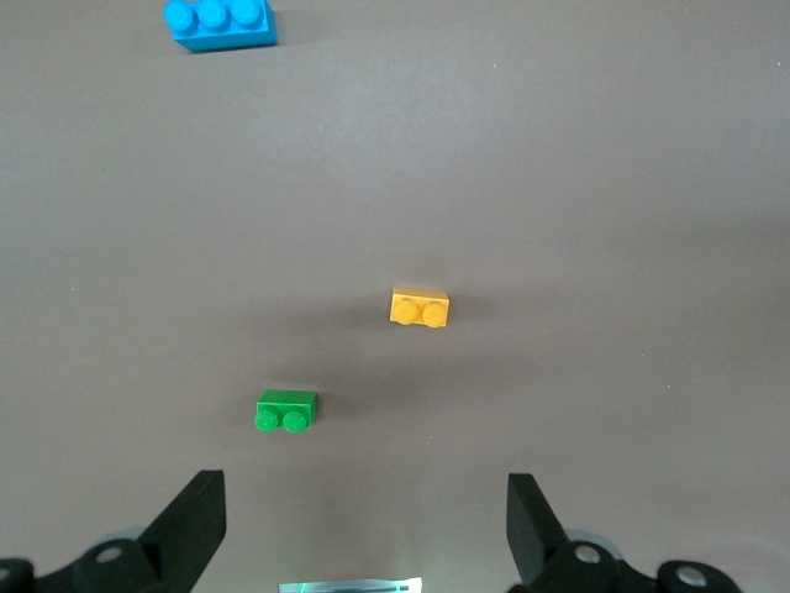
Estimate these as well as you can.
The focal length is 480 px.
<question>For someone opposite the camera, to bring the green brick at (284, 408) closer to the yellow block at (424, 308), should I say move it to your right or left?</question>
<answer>left</answer>
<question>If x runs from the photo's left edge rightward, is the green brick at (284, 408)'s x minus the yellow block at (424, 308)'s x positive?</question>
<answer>no</answer>
